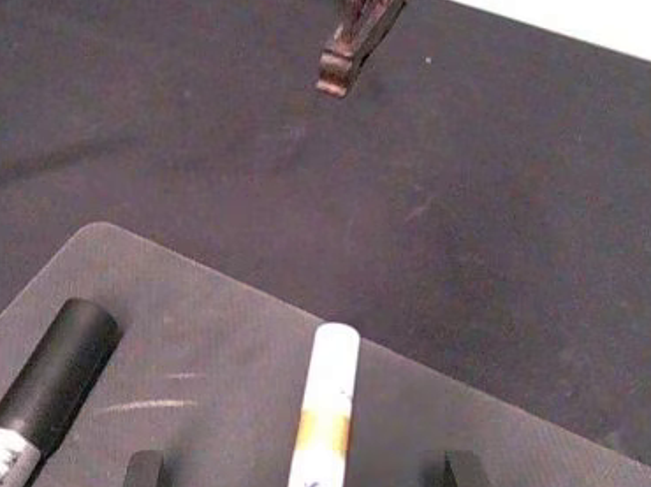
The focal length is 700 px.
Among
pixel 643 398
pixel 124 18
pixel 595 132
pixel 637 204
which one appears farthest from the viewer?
pixel 124 18

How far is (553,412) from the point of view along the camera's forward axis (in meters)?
0.221

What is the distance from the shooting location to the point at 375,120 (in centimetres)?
29.7

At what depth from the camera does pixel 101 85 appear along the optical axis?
0.974ft

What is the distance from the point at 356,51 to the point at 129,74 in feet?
0.329

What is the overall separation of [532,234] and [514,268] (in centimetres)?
1.9

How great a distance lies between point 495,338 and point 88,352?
13.1 cm

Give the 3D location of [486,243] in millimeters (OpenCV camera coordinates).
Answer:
(59, 0, 261)

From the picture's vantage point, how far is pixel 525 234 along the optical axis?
26.5 cm

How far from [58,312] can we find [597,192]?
0.207 m

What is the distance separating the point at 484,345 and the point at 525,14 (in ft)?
0.626

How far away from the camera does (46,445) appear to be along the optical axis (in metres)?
0.187

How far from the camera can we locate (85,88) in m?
0.295

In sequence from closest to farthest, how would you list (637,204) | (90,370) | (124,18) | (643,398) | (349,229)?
1. (90,370)
2. (643,398)
3. (349,229)
4. (637,204)
5. (124,18)

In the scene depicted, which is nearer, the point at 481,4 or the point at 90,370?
the point at 90,370

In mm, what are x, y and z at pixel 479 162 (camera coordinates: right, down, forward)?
(62, -33, 286)

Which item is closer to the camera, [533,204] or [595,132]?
[533,204]

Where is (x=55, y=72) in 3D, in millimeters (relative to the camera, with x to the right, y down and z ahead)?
(-120, -76, 300)

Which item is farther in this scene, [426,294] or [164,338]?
[426,294]

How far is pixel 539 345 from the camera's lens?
235mm

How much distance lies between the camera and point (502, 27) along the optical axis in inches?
13.62

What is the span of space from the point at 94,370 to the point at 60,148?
0.107 meters

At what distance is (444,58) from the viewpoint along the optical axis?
327mm
